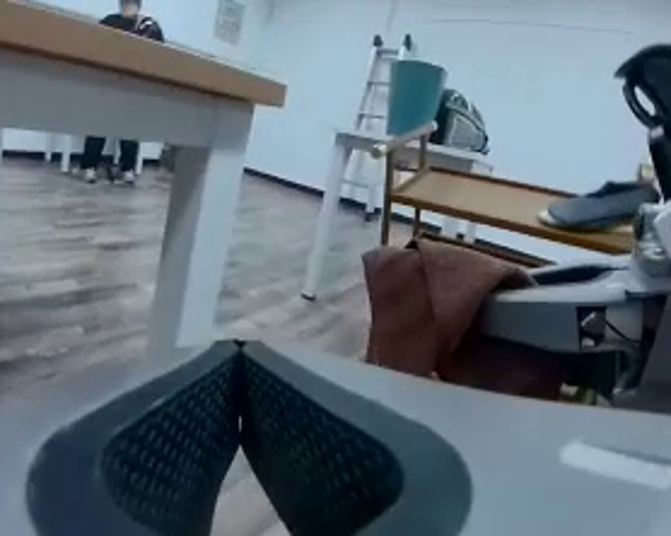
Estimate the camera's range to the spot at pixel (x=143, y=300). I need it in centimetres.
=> 122.2cm
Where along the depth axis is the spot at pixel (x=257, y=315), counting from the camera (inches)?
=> 55.1in
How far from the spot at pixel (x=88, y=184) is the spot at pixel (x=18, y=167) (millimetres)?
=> 674mm
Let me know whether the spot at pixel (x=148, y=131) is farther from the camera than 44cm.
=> no
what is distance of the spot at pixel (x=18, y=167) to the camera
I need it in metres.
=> 2.129m
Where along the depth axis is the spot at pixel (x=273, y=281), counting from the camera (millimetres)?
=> 1733mm
